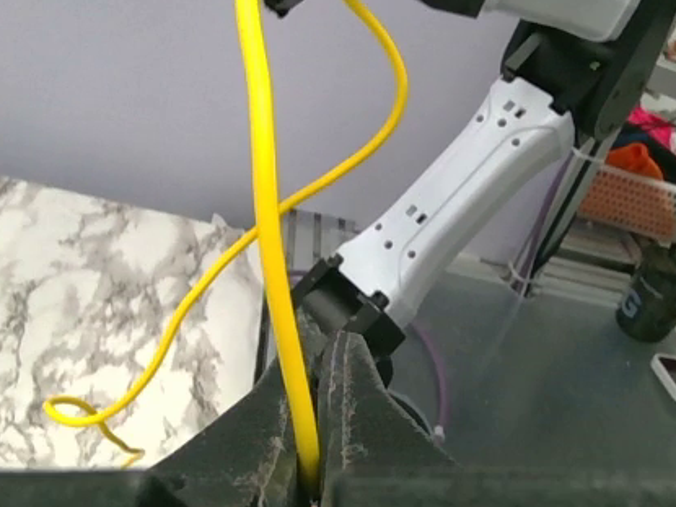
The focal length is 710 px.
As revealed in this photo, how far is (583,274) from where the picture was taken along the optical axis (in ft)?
2.979

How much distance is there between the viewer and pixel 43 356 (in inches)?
22.40

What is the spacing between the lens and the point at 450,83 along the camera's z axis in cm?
73.9

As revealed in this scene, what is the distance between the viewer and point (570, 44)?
48.2 cm

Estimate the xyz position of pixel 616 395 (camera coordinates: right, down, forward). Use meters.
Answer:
(0.293, 0.149, 0.727)

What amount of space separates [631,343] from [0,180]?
0.720 metres

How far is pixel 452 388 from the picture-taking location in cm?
66.6

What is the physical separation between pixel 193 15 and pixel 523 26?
34.0 cm

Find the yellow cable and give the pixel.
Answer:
[254, 105]

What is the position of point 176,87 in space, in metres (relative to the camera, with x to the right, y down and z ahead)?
(-0.166, -0.172, 0.737)

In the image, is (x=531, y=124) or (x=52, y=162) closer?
(x=531, y=124)

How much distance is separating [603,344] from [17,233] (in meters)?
0.634

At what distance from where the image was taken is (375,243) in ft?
1.668

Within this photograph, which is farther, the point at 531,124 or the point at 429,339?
the point at 429,339

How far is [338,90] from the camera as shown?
744 millimetres

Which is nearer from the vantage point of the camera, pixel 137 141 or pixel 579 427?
pixel 579 427

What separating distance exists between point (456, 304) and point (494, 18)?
302 mm

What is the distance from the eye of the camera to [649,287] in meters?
0.787
